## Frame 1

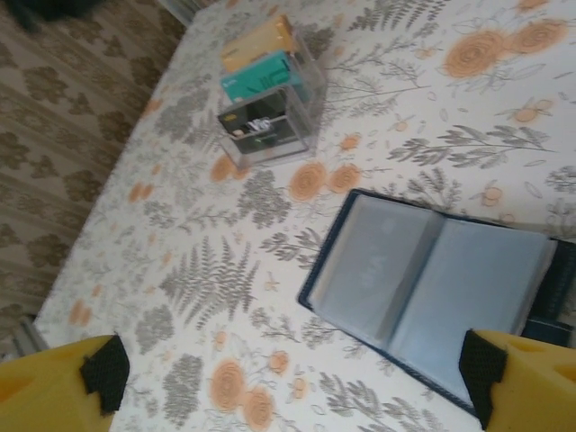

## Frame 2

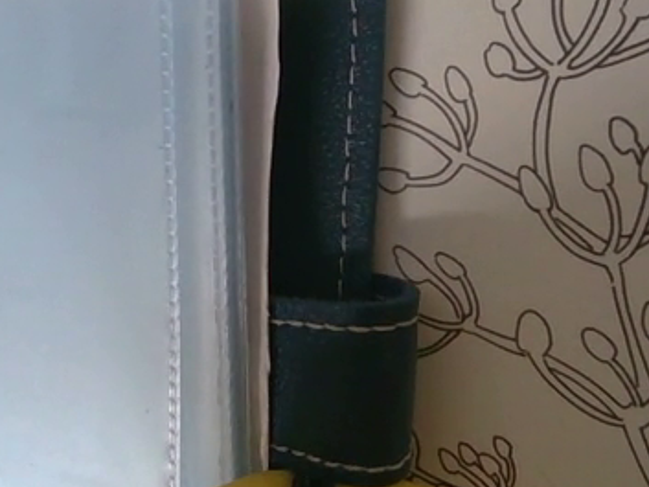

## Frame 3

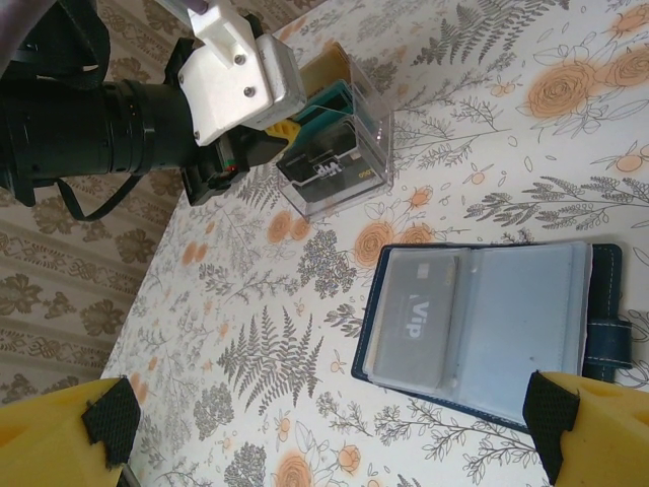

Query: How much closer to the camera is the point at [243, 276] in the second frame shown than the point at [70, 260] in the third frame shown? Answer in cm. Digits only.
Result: 58.7
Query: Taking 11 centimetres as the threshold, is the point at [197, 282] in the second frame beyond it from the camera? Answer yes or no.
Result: No.
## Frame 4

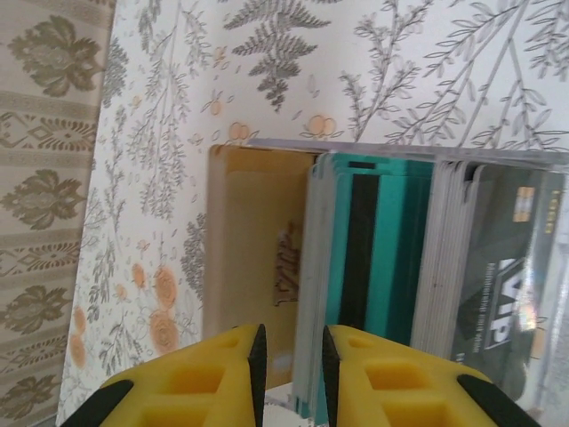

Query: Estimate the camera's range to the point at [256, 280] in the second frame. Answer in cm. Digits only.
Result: 8.5
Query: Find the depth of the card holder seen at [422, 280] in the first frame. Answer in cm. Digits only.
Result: 22.1
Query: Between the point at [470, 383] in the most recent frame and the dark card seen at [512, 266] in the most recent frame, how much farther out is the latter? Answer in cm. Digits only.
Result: 4.5
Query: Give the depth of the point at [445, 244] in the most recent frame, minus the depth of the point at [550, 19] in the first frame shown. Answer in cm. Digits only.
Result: -15.3
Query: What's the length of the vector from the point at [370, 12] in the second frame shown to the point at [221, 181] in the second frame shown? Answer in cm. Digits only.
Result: 2.8
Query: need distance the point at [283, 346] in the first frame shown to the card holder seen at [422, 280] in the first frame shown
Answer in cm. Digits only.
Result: 12.2
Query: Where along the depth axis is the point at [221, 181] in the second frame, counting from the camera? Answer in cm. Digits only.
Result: 8.2
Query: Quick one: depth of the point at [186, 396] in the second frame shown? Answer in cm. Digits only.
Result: 8.9
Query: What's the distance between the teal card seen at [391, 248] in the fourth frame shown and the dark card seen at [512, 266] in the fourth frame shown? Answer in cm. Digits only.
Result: 3.6
